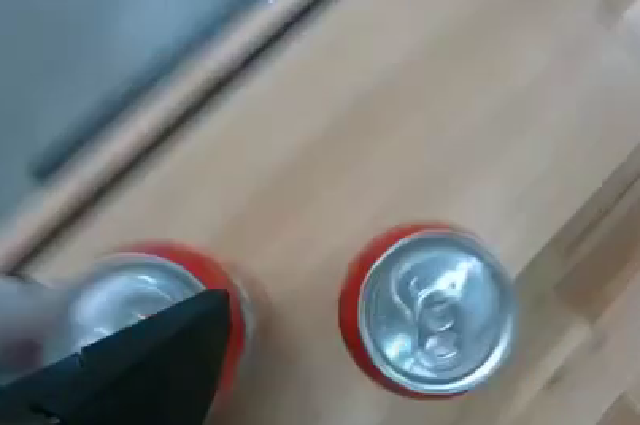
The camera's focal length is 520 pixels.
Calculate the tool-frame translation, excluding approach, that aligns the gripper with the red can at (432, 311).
The gripper should go 0.8 centimetres to the right and 3.0 centimetres down.
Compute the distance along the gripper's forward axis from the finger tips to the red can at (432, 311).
Looks like 5.2 centimetres.
